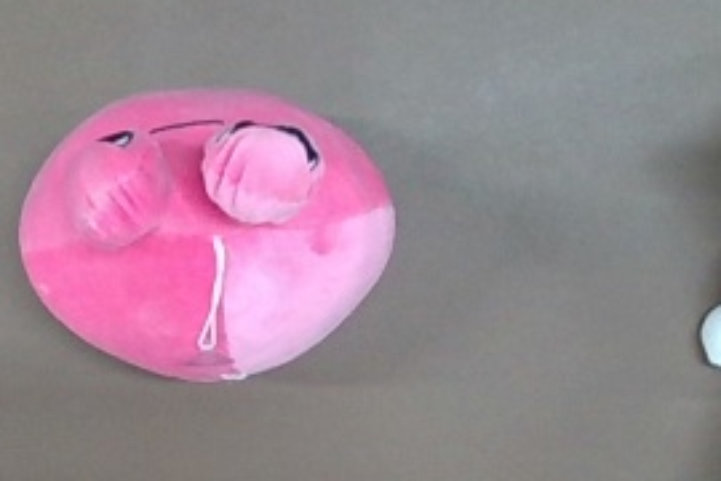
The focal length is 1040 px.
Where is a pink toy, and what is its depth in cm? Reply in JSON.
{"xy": [206, 228], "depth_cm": 46.0}
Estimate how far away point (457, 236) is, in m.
0.61
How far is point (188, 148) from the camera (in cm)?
45.9
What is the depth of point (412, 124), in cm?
59.8
